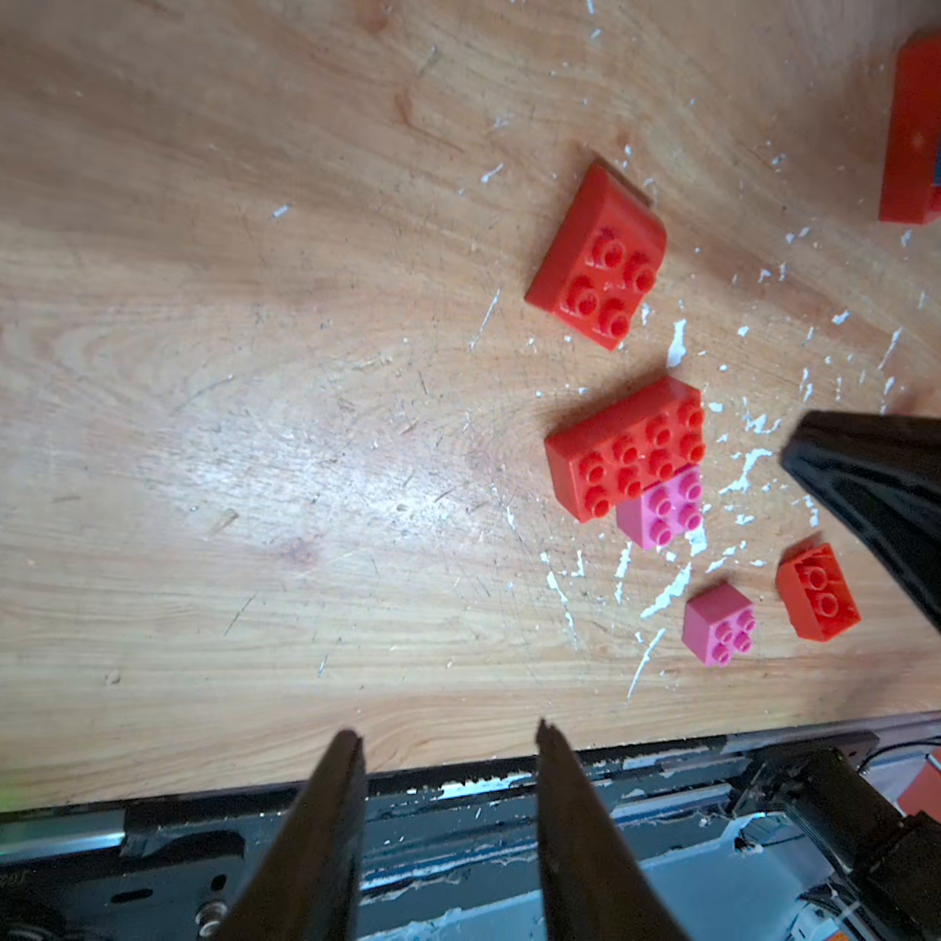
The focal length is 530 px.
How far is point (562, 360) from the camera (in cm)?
20.3
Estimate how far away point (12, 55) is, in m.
0.115
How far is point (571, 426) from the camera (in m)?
0.218
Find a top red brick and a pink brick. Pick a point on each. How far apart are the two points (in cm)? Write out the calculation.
Top red brick: pixel (597, 276), depth ≈ 17.3 cm
Pink brick: pixel (717, 615), depth ≈ 29.2 cm
Offset across the image ≈ 17.1 cm
Depth offset = 29.2 − 17.3 = 11.9 cm
Straight-line distance = √(offset across the image² + depth offset²) = √(17.1² + 11.9²) = 20.8 cm
